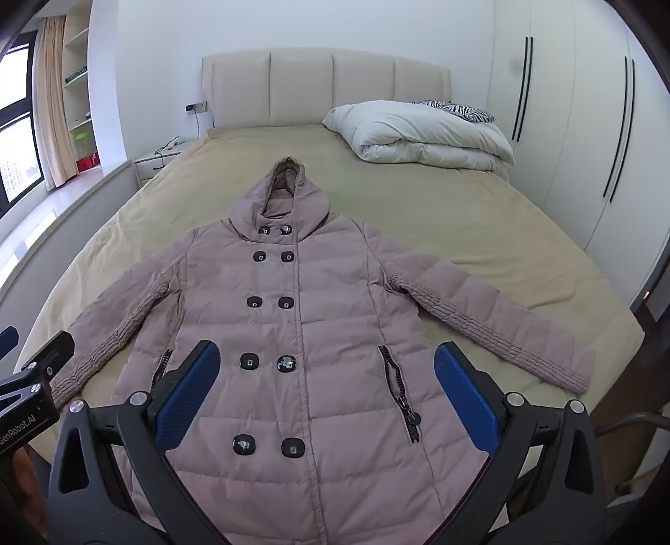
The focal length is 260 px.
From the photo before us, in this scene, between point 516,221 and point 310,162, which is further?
point 310,162

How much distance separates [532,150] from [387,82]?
3.796 ft

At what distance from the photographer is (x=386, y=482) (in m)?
0.203

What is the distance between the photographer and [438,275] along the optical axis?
0.445 meters

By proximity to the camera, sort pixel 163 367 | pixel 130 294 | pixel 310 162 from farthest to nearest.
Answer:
pixel 310 162 → pixel 130 294 → pixel 163 367

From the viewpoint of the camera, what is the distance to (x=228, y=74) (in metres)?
1.319

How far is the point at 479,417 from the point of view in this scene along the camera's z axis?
67 mm

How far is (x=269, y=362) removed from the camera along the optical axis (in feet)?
1.033

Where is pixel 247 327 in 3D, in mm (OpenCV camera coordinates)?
(-114, 81, 354)

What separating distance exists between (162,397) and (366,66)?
194.2 cm

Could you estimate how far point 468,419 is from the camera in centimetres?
7.4

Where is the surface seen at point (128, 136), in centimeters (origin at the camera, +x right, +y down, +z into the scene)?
(-149.9, -101.0, 132.5)

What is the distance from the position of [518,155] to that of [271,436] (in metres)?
2.212

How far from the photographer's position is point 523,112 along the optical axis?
48.99 inches

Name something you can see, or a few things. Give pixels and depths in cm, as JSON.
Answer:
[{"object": "dusty-pink quilted hooded coat", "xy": [293, 319], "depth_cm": 37.5}, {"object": "beige bed sheet", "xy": [440, 218], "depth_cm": 65.9}, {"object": "folded white duvet", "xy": [423, 134], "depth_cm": 93.4}]

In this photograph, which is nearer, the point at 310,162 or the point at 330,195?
the point at 330,195

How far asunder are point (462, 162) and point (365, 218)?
749mm

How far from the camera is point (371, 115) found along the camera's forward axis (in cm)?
96.8
